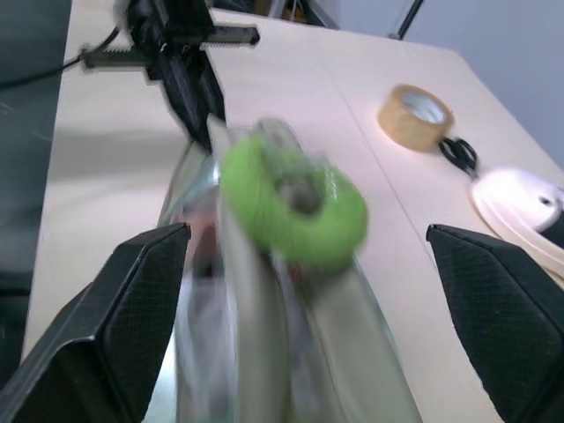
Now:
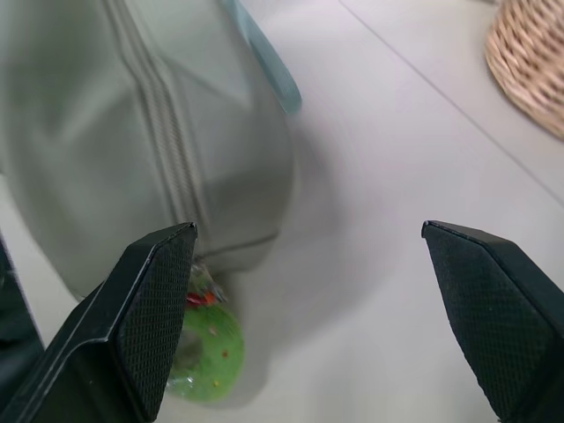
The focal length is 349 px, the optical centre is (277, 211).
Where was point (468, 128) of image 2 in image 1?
out of view
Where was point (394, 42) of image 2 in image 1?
hidden
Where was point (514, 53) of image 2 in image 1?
out of view
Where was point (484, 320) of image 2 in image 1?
on the gripper
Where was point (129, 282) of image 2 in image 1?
on the gripper
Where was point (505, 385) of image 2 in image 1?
on the gripper
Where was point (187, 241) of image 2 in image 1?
on the gripper
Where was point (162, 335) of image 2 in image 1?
on the gripper
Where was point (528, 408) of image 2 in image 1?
on the gripper
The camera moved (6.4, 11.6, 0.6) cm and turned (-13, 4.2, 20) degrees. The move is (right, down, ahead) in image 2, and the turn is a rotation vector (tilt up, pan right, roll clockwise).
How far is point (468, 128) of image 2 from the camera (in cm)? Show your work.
In image 1: out of view, so can't triangulate
Depth ≈ 33.6 cm
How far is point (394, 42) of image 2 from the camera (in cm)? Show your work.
In image 1: hidden, so can't triangulate
Depth ≈ 38.8 cm
